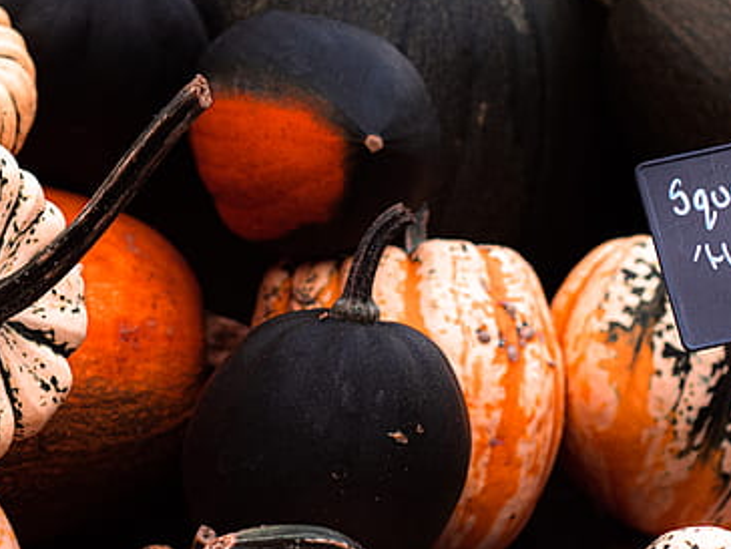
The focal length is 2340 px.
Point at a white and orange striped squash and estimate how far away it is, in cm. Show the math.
Pixel: (482, 362)
Edge pixels: (394, 246), (535, 507)
Size in pixels = √((535 - 394)² + (507 - 246)²) = 297 px
Physical size ≈ 9.3 cm
Depth = focal length · physical size / size in pixels = 2340 · 9.3 / 297 = 73.3 cm
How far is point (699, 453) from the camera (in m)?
0.748
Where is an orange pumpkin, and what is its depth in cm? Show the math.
Pixel: (113, 391)
Edge pixels: (65, 531), (161, 238)
Size in pixels = √((161 - 65)² + (531 - 238)²) = 308 px
Physical size ≈ 9.9 cm
Depth = focal length · physical size / size in pixels = 2340 · 9.9 / 308 = 75.2 cm
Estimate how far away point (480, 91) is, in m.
0.863
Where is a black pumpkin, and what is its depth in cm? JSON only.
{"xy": [434, 11], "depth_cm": 85.4}
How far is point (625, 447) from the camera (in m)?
0.751
